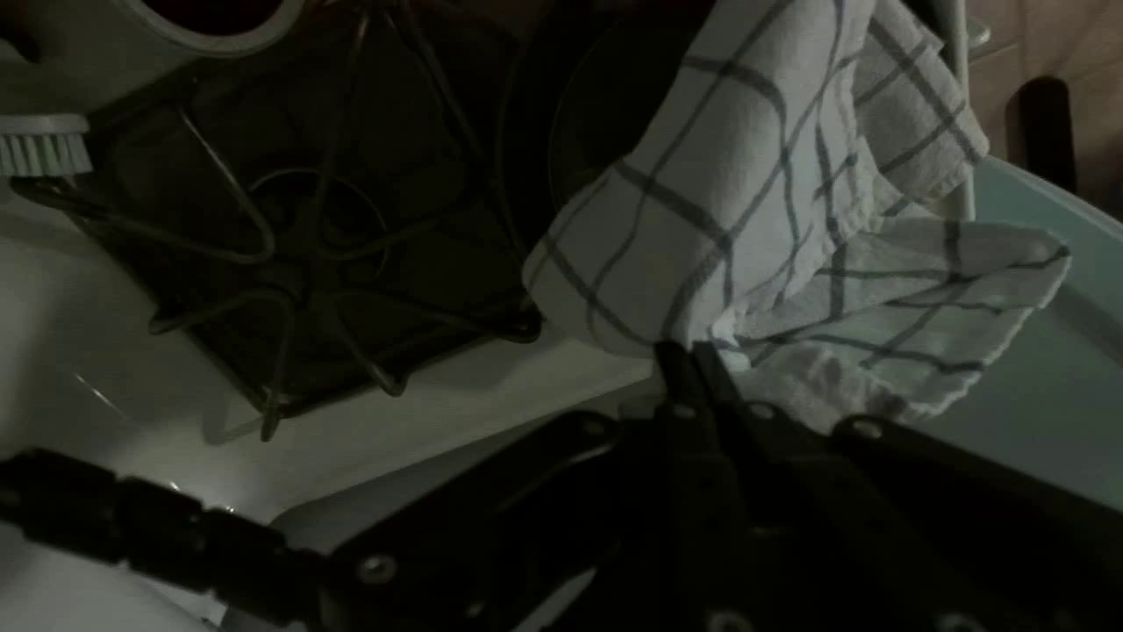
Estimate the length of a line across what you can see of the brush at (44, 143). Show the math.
True size ≈ 3.0 cm
Edges: (44, 114), (46, 177)
Size in pixels = √((46 - 44)² + (177 - 114)²) = 63 px
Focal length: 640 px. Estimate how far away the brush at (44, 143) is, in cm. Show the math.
Depth = focal length · true size / size in pixels = 640 · 3.0 / 63 = 30.5 cm
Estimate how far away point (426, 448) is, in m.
0.47
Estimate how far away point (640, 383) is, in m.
0.45
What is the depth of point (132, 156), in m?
0.36
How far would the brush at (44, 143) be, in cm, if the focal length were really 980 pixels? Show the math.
Depth = focal length · true size / size in pixels = 980 · 3.0 / 63 = 46.7 cm
